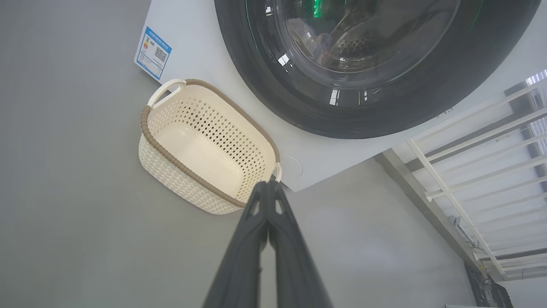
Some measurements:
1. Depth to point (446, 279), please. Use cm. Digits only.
122
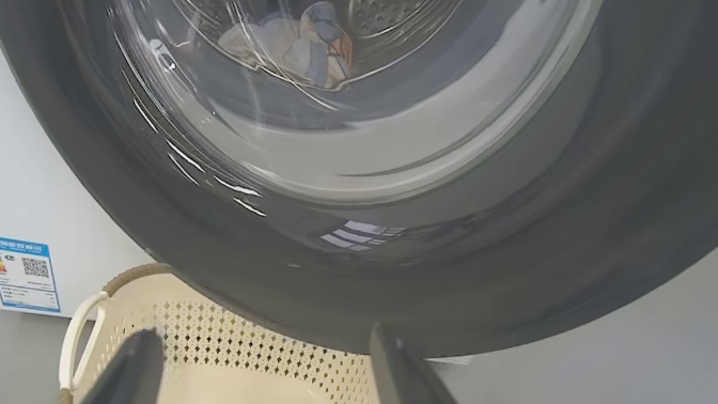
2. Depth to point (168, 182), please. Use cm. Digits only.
39
